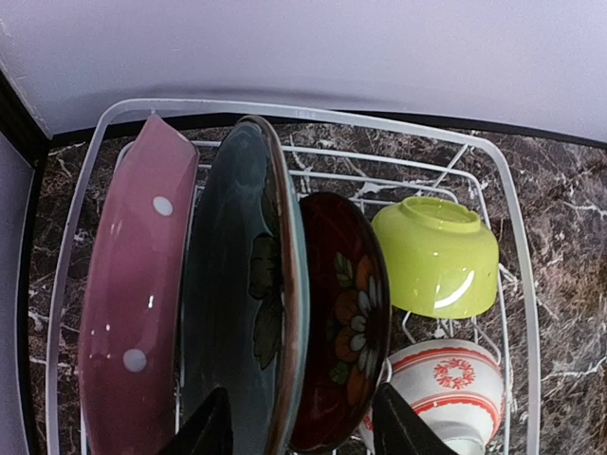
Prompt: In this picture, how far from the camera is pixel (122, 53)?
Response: About 247 millimetres.

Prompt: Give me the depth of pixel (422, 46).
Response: About 293 millimetres.

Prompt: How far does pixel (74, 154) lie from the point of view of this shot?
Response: About 294 millimetres.

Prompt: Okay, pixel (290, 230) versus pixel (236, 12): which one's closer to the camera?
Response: Pixel (290, 230).

